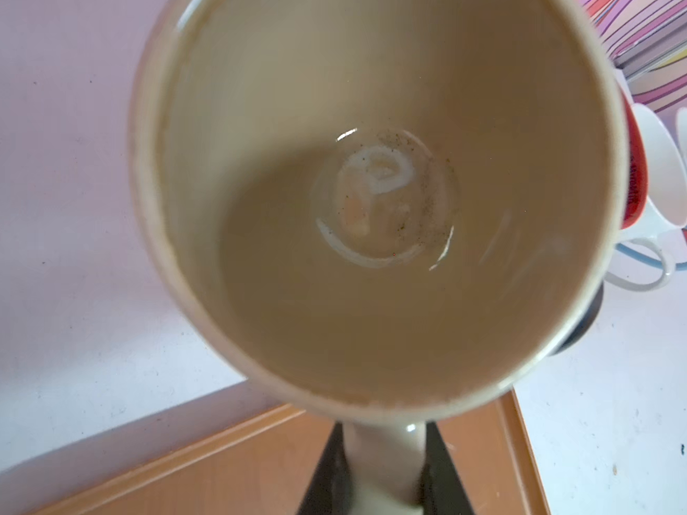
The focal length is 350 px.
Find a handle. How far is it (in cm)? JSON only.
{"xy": [386, 451], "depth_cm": 6.9}
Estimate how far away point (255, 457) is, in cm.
15.9
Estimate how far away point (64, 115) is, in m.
0.157
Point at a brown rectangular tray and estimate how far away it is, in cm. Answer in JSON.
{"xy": [209, 501], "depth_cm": 14.7}
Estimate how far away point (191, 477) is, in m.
0.146
